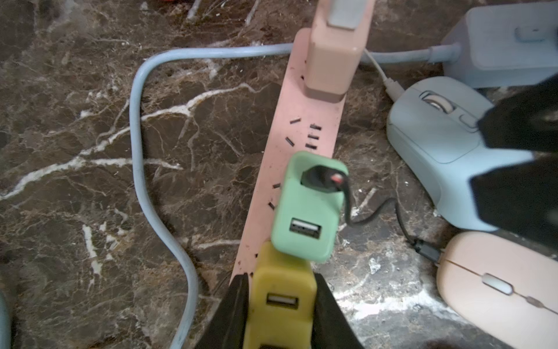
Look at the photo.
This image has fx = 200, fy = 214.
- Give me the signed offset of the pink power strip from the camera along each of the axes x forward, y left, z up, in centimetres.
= (13.1, -1.9, 3.1)
